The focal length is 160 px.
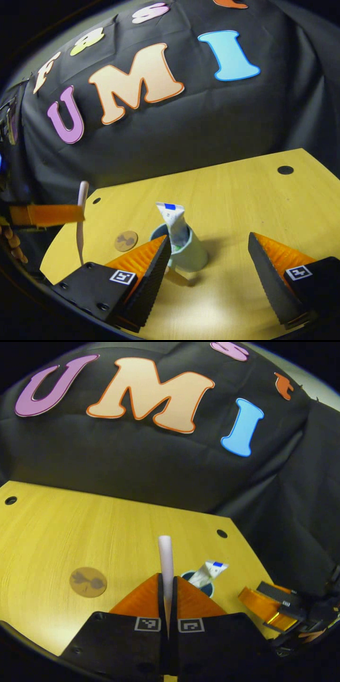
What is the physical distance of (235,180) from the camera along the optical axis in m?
0.45

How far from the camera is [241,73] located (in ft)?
1.37

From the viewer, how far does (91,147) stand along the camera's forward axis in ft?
2.34

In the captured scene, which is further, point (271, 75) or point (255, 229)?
point (271, 75)

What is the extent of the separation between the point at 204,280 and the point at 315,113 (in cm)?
77.3

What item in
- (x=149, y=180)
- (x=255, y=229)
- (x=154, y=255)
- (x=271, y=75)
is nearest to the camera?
(x=154, y=255)

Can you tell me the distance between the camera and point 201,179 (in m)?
0.53

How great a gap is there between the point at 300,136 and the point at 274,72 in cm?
33.3

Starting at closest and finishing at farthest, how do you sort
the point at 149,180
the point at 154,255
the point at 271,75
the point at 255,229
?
the point at 154,255
the point at 255,229
the point at 271,75
the point at 149,180

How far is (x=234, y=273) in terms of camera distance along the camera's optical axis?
19.0 cm

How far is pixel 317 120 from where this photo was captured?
38.1 centimetres

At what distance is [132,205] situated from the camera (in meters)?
0.55

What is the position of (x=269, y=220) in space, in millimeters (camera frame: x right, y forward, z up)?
(206, 256, -126)

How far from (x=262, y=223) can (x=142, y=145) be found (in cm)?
57.5

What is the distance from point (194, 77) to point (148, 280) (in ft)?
2.08

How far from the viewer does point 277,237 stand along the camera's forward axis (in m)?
0.21

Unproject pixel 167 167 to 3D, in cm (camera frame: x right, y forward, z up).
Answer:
(-1.0, 68.6, 1.1)

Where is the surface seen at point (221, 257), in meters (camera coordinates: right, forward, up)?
(0.088, 0.234, -0.191)

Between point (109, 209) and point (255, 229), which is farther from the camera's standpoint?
point (109, 209)

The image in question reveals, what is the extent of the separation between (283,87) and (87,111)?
88.0 cm

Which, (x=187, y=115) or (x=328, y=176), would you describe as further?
(x=187, y=115)

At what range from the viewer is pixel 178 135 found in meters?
0.60

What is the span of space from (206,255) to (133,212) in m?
0.32
